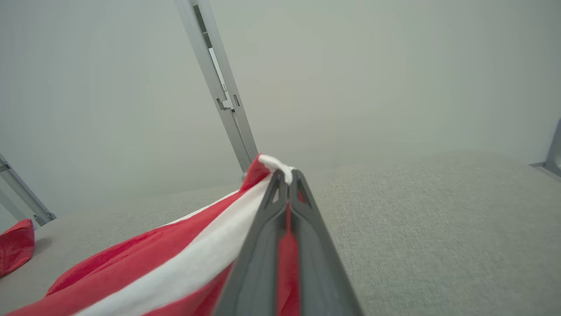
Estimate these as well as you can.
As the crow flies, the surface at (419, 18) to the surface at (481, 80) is twenty-four centimetres.
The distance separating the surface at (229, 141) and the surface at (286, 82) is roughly twenty-six centimetres.
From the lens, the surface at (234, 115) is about sixty-seven centimetres away.
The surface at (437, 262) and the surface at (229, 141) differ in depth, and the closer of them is the surface at (437, 262).
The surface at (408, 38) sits fifty-three centimetres from the camera.
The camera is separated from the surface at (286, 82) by sixty-one centimetres.
